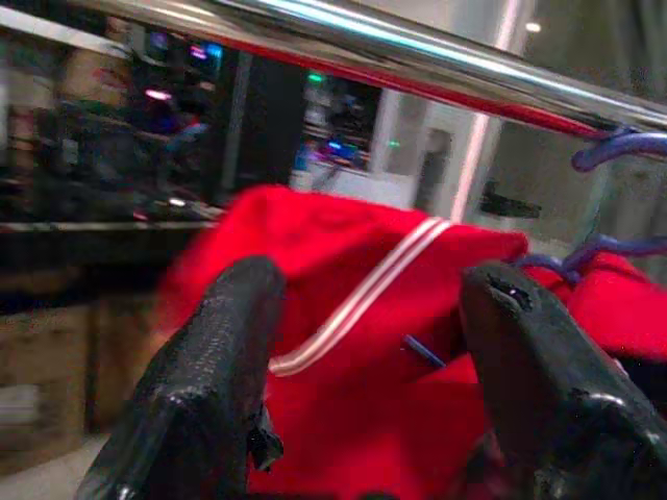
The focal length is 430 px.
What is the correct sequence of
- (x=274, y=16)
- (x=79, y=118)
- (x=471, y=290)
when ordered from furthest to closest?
(x=79, y=118), (x=274, y=16), (x=471, y=290)

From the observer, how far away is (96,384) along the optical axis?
0.956 m

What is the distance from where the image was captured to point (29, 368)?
0.841 m

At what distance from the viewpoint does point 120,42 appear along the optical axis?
94.5 centimetres

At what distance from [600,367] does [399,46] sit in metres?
0.113

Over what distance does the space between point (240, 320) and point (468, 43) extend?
12.5cm

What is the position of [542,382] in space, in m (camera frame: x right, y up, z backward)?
(0.031, -0.020, -0.065)

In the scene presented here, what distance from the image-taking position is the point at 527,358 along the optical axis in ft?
0.224

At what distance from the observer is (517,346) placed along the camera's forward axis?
0.072 metres

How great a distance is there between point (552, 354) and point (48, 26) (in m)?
1.180

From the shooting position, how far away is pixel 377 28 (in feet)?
0.440

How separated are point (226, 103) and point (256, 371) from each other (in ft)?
2.497

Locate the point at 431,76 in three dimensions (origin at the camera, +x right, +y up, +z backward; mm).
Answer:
(32, 60, -144)

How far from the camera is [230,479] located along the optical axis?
0.067 metres

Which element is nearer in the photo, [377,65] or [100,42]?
[377,65]

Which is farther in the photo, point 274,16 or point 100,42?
point 100,42

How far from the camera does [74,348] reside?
2.937 ft

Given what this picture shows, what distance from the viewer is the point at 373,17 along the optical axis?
0.133 metres

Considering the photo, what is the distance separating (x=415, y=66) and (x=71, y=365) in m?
1.008

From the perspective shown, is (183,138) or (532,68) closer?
(532,68)

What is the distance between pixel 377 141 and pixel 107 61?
641mm

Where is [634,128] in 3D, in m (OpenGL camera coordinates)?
(0.109, 0.045, -0.155)

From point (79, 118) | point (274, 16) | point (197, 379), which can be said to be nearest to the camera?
point (197, 379)
